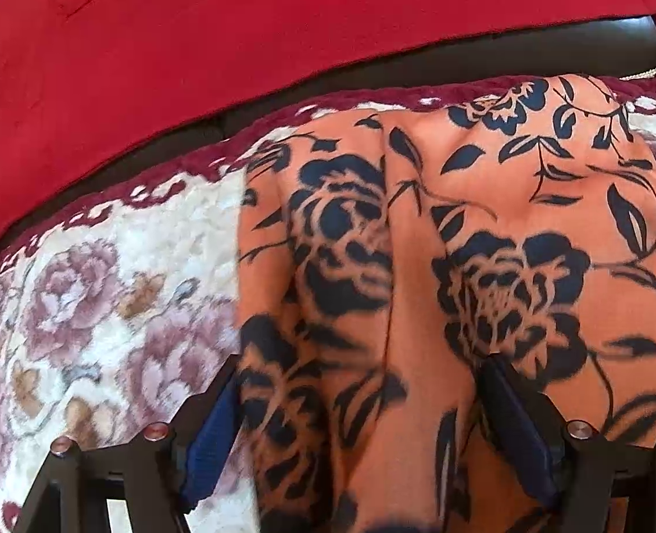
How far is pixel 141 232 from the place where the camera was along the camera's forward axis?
1.004 feet

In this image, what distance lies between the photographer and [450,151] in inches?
6.59

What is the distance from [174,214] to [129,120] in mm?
215

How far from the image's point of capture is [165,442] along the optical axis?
75mm

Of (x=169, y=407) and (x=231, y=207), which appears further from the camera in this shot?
(x=231, y=207)

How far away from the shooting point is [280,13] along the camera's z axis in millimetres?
340

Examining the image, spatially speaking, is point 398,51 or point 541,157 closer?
point 541,157

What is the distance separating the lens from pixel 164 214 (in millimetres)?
308

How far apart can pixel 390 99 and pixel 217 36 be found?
9.42 inches

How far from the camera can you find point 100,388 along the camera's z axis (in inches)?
8.80

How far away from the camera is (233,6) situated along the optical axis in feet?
1.10

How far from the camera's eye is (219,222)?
274 millimetres

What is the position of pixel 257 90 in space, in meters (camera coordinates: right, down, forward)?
(-0.088, -0.208, 0.377)

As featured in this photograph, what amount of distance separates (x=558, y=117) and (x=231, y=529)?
0.29m

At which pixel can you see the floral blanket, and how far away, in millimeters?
(75, 296), 288 millimeters

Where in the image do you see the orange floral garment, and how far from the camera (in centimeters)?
(482, 238), 13.3 centimeters

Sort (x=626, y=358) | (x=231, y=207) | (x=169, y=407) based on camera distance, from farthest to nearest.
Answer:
(x=231, y=207)
(x=169, y=407)
(x=626, y=358)

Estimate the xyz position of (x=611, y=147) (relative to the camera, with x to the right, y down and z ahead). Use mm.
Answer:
(158, -67, 141)

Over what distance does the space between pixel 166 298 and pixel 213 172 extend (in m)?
0.14
